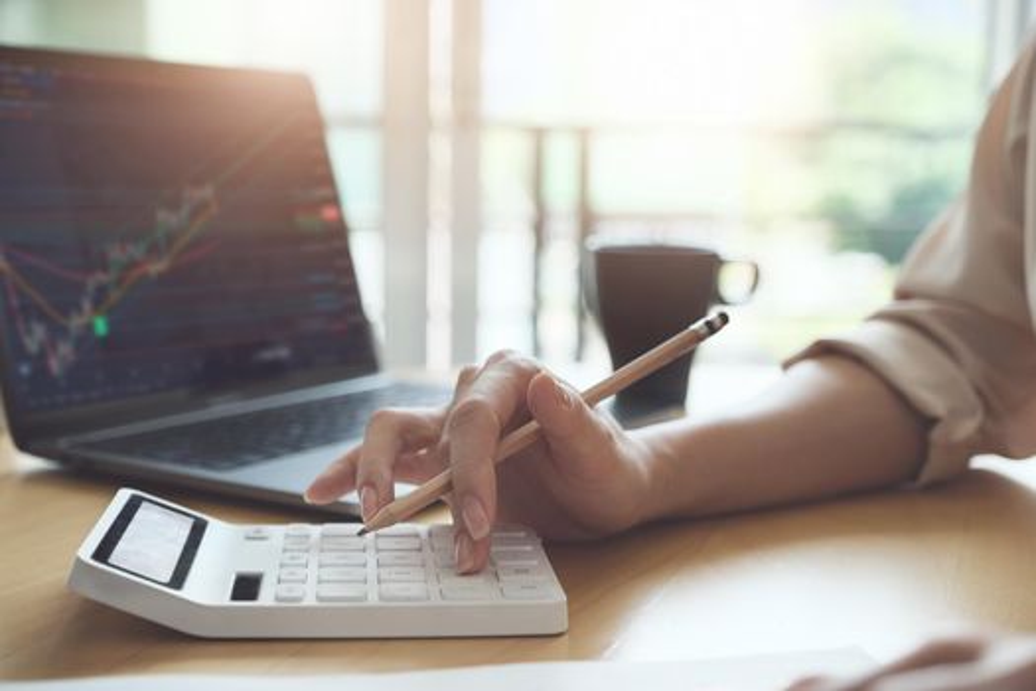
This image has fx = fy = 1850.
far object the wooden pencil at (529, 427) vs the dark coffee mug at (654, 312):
the dark coffee mug
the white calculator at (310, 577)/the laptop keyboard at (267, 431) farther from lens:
the laptop keyboard
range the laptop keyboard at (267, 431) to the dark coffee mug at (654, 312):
211 millimeters
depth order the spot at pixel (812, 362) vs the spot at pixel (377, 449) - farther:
the spot at pixel (812, 362)
